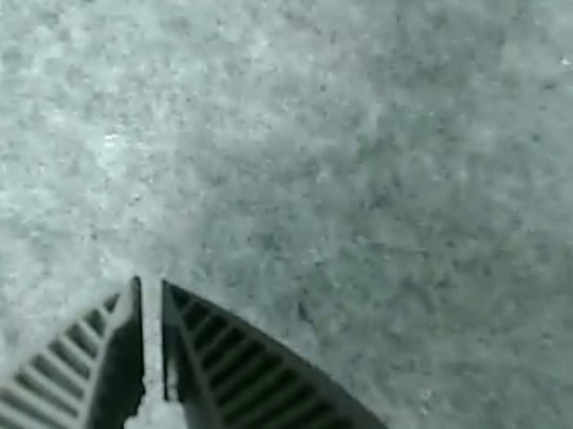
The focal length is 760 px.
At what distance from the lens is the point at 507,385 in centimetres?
15.7

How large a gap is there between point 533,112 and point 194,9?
7.4 centimetres

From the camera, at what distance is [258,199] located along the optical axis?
16.0 centimetres

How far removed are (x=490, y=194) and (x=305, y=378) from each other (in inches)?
3.03

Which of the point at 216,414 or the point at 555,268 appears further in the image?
the point at 555,268

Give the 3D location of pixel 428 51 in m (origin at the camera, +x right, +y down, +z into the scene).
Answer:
(0.030, -0.034, 0.162)

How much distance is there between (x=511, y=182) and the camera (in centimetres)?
16.0

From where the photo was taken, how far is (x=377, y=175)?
0.526 feet

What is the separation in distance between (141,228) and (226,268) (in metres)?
0.02

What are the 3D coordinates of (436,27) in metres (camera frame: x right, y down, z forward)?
(0.032, -0.039, 0.162)

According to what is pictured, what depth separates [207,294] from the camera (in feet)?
0.52

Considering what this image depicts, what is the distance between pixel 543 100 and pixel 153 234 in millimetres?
85

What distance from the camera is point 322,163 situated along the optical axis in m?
0.16

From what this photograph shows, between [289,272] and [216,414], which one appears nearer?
[216,414]

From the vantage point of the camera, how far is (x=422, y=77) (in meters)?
0.16

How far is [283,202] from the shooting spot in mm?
160

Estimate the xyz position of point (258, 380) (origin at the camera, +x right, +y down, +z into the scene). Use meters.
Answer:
(-0.004, 0.021, 0.099)

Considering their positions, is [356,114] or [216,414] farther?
[356,114]

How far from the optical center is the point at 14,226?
0.522 ft

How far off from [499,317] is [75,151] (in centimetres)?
9.4

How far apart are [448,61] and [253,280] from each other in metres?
0.06
